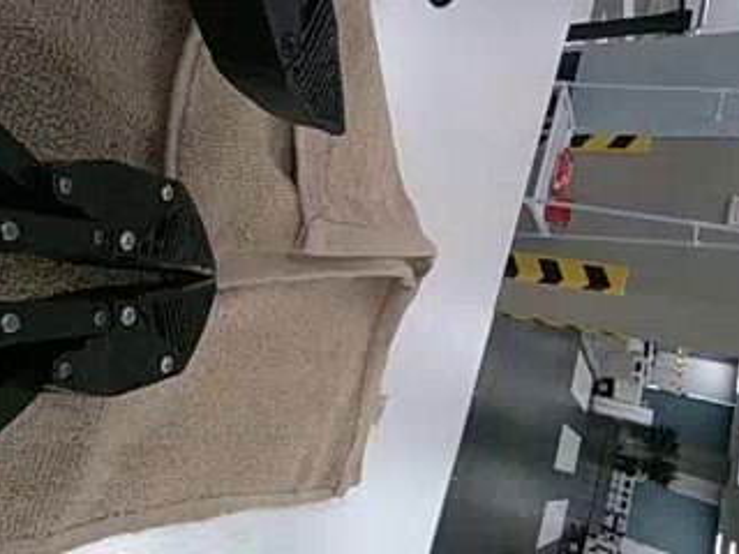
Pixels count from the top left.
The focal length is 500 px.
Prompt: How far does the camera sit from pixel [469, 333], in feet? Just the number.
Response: 1.7

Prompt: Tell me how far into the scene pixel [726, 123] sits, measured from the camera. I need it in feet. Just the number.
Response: 6.5

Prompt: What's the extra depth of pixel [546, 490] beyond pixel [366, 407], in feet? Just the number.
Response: 17.6

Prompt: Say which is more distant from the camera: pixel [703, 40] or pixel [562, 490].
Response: pixel [562, 490]

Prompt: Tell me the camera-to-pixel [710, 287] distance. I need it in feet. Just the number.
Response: 5.9

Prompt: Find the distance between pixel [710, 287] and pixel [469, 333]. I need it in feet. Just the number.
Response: 5.6

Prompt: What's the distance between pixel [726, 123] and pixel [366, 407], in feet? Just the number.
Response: 7.6

